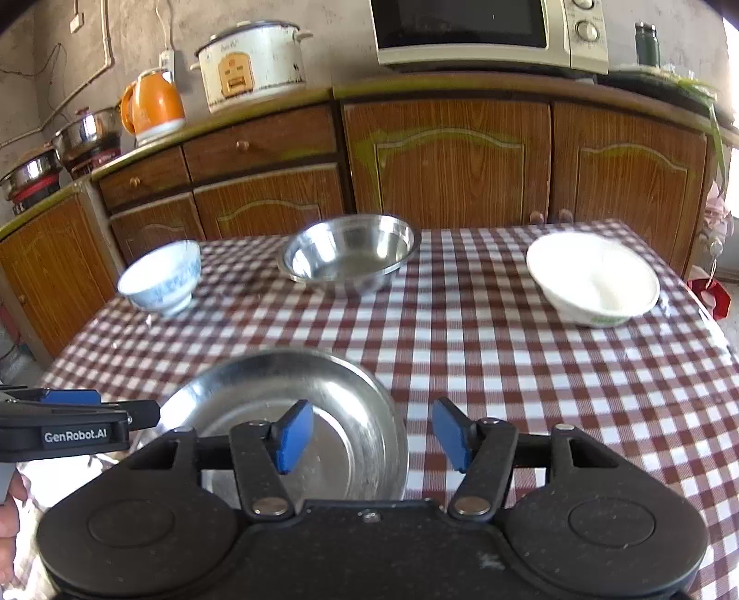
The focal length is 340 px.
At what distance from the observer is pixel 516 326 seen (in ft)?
1.028

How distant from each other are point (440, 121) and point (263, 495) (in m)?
0.600

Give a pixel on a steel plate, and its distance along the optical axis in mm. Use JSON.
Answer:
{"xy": [332, 432], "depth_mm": 241}

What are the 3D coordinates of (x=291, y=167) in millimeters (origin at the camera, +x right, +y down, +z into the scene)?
(-160, -311, 625)

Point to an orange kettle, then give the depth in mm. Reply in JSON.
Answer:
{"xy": [154, 106], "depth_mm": 670}

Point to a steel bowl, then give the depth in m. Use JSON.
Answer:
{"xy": [349, 254], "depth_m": 0.434}

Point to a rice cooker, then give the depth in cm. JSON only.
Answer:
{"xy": [251, 64], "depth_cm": 58.2}

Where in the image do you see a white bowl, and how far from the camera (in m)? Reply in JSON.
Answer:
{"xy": [593, 284], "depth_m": 0.334}

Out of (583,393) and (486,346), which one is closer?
(583,393)

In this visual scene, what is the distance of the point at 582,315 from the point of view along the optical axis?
0.884 ft

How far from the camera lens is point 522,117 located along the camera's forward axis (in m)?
0.461

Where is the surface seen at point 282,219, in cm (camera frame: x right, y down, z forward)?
(-18.9, -22.3, 69.4)

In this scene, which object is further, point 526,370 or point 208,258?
point 208,258

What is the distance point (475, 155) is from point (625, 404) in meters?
0.472

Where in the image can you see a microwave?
(489, 33)

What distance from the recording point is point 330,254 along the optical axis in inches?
17.06

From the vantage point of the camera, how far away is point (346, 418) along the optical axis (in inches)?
9.49

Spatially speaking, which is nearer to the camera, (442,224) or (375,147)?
(375,147)

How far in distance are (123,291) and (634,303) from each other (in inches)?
23.35

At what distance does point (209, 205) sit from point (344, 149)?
0.349 m

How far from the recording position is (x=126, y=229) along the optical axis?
784 millimetres

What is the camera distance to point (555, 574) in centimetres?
3.5

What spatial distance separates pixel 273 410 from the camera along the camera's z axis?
0.266 m
